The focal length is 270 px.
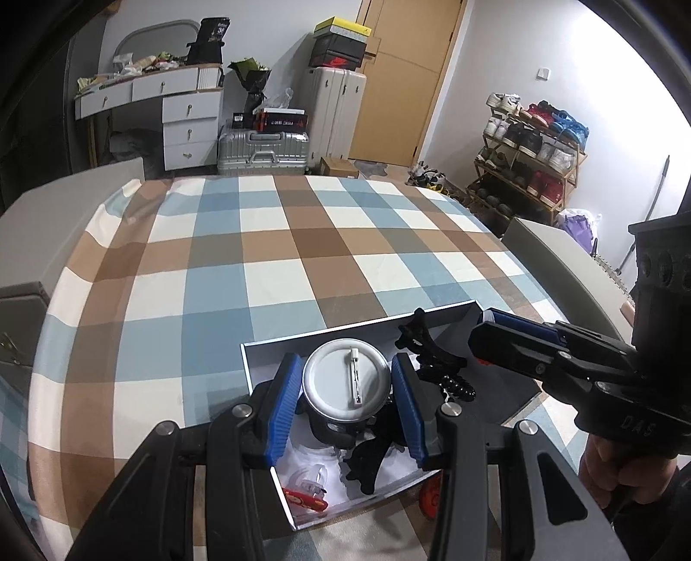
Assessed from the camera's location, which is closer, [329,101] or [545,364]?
[545,364]

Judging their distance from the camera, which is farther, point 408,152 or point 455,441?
point 408,152

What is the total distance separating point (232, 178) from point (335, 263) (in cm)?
29.0

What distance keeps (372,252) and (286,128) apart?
1172 mm

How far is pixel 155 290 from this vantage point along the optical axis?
0.216 meters

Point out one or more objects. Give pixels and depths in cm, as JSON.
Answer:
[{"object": "round grey tin", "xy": [343, 384], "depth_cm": 12.1}, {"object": "checked tablecloth", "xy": [268, 259], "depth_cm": 28.3}, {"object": "red clip", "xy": [305, 501], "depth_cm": 11.4}]

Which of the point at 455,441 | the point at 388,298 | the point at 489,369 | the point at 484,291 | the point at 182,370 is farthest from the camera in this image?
the point at 484,291

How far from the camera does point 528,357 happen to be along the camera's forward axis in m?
0.096

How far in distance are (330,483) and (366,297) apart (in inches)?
7.16

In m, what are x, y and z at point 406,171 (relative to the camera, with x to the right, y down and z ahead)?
(0.547, -1.136, 2.205)

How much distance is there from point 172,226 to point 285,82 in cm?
182.6

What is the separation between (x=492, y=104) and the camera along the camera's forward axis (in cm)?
116.5

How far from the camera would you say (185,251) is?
263 millimetres

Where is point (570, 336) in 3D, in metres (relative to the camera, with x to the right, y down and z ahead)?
(0.142, 0.026, 0.122)

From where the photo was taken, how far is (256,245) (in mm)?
297

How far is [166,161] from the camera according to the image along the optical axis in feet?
3.772

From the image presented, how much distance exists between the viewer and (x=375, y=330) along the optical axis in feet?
0.561

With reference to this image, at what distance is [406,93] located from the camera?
1730mm
